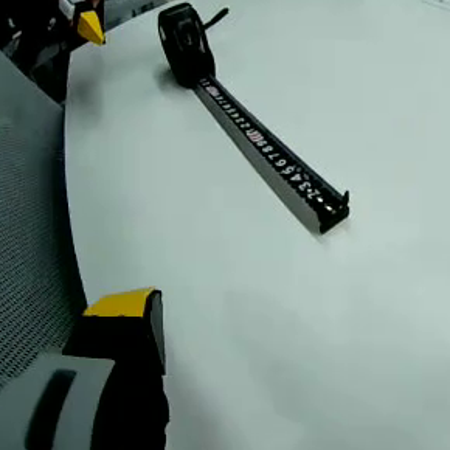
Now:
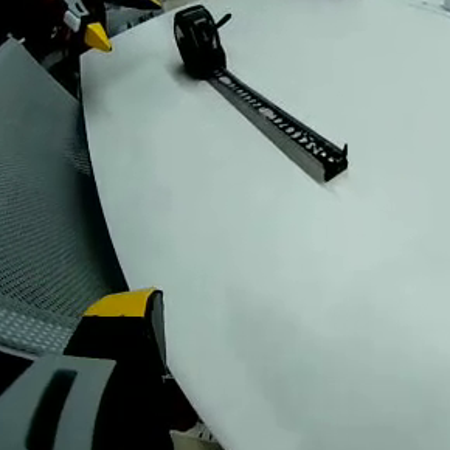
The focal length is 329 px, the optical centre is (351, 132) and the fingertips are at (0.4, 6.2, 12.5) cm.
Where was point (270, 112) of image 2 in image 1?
[259, 136]
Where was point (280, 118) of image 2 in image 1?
[270, 146]
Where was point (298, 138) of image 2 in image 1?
[290, 175]
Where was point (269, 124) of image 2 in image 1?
[256, 153]
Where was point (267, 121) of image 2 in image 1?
[255, 149]
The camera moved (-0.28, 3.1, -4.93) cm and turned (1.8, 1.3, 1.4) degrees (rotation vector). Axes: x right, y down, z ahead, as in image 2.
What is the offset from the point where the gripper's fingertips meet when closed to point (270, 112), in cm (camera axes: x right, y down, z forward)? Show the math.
Same point in image 1: (259, 136)
Lens distortion: small
With the camera's turn undone = (259, 136) rotated by (-1.8, -1.3, -1.4) degrees = (251, 149)
Parallax in y = 149 - 112 = 37 px
Pixels from centre = 149 - 132 = 17 px
Depth = (focal length × move down - pixels from centre × move ahead) / parallax = (329 × 3.1 - 17 × (-4.93)) / 37 = (1019.9 - (-83.81)) / 37 = 1103.71 / 37 = 29.8 cm
Right of the camera = (x - centre x) × depth / focal length = (270 - 351) × 29.8 / 329 = -7.3 cm
Down from the camera = (y - centre y) × depth / focal length = (112 - 132) × 29.8 / 329 = -1.8 cm
From the fingertips = (right, down, depth) - fingertips = (-7.3, -1.8, 29.8) - (0.4, 6.2, 12.5) = (-7.7, -8.0, 17.3) cm
Between the fingers? no
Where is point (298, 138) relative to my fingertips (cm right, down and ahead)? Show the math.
Same point in image 1: (290, 175)
Lens distortion: small
With the camera's turn undone = (290, 175) rotated by (-1.8, -1.3, -1.4) degrees = (283, 187)
Parallax in y = 187 - 138 = 49 px
Pixels from centre = 187 - 132 = 55 px
Depth = (focal length × move down - pixels from centre × move ahead) / parallax = (329 × 3.1 - 55 × (-4.93)) / 49 = (1019.9 - (-271.15)) / 49 = 1291.05 / 49 = 26.3 cm
Right of the camera = (x - centre x) × depth / focal length = (298 - 351) × 26.3 / 329 = -4.2 cm
Down from the camera = (y - centre y) × depth / focal length = (138 - 132) × 26.3 / 329 = 0.5 cm
From the fingertips = (right, down, depth) - fingertips = (-4.2, 0.5, 26.3) - (0.4, 6.2, 12.5) = (-4.6, -5.7, 13.8) cm
Between the fingers? no
